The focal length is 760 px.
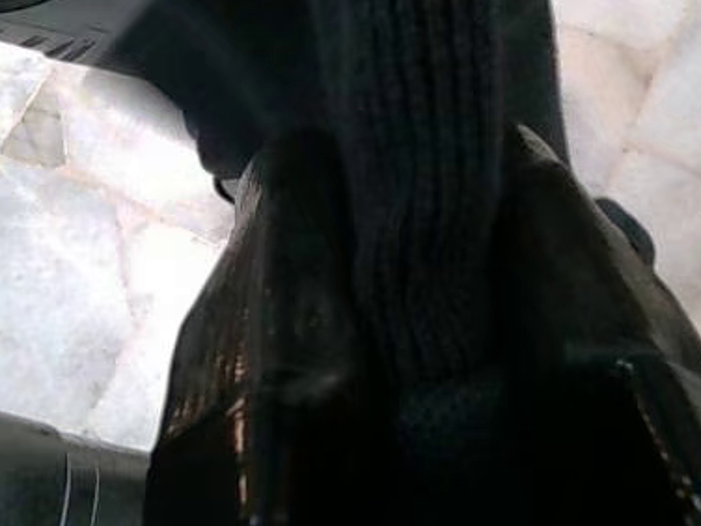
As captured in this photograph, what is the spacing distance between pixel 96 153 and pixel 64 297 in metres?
0.184

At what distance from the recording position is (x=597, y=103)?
2.802 feet

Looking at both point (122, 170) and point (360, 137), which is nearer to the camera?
point (360, 137)

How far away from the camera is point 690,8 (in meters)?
0.862

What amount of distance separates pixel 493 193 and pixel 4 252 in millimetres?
965

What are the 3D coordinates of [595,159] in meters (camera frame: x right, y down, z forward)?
(0.276, -0.117, 0.838)

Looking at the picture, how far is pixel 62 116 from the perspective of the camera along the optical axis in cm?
96.4

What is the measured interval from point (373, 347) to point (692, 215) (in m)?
0.825

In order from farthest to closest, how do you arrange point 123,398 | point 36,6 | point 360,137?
point 123,398 → point 36,6 → point 360,137

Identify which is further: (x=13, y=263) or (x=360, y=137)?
(x=13, y=263)

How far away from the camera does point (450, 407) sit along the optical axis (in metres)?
0.067

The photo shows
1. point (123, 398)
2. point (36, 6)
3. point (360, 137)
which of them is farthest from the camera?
point (123, 398)

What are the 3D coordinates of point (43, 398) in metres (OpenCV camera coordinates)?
(-0.349, 0.152, 0.876)

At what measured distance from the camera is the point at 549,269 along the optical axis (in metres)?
0.064

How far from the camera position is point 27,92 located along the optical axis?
0.982m

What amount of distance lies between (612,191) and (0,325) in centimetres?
72.5

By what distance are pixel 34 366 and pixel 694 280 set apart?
2.423 ft

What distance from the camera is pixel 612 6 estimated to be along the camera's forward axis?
0.881 metres

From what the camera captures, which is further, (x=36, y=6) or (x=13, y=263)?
(x=13, y=263)

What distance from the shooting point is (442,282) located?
0.219 ft

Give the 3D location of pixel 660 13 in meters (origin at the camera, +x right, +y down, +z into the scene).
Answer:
(0.370, -0.296, 0.868)

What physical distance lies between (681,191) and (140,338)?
0.624 meters

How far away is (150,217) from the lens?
91.0 centimetres
